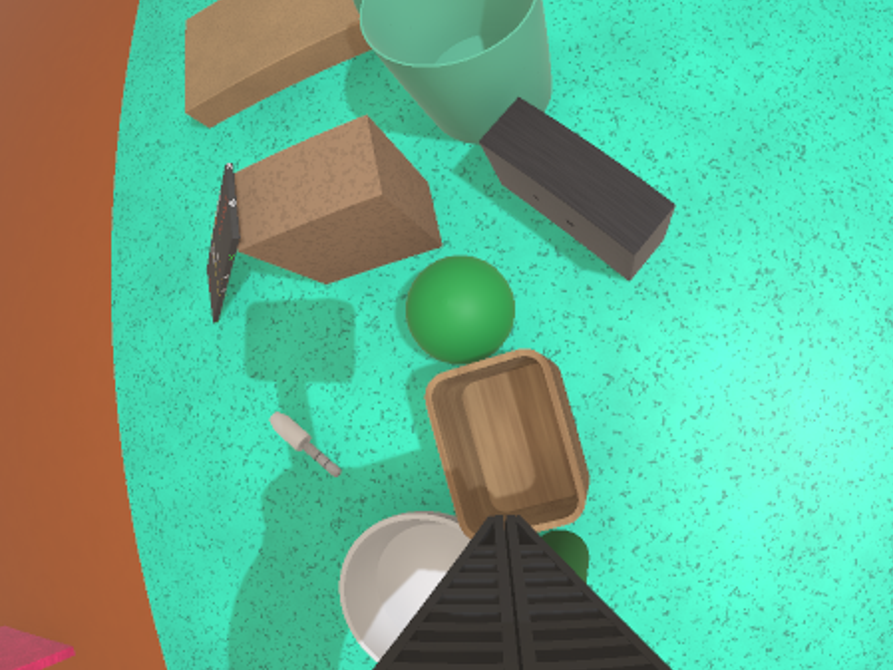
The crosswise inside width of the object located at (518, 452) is 5 cm.
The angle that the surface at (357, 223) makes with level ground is 90°.
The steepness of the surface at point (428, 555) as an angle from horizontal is 0°.
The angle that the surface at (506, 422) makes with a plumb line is 90°.
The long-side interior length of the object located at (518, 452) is 7 cm.
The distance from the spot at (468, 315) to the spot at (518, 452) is 9 cm.
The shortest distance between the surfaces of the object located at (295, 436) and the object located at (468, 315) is 9 cm.
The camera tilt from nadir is 17°.
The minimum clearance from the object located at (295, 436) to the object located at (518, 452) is 8 cm.
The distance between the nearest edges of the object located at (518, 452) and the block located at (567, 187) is 6 cm.
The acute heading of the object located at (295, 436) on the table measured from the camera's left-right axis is 36°.
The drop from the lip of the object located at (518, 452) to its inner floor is 6 cm.
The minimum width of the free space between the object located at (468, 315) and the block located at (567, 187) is 4 cm.
